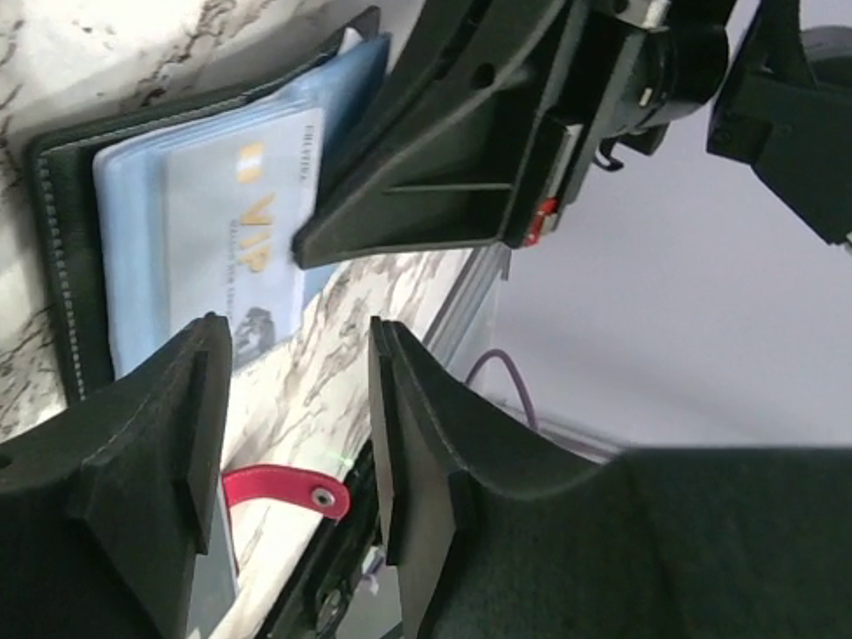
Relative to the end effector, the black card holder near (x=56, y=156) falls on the left.
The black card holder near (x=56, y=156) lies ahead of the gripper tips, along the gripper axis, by 3.1 cm.
